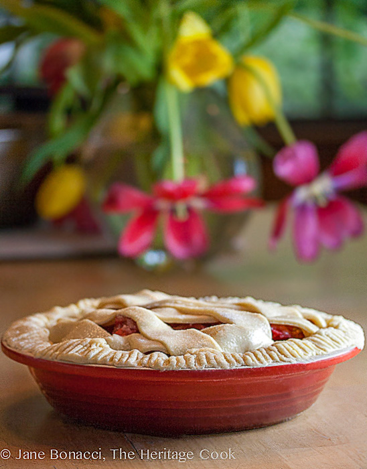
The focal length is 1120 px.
1. In this image, is the yellow tulip @ column 197, row 55 narrower than 10 centimetres?
Yes
2. depth from camera for the pie
Approx. 69.2 centimetres
3. Please report the distance between the lens and the pink flower @ column 170, row 210.
Approx. 111.7 centimetres
4. What's the overall length of the pie?
Approx. 22.5 centimetres
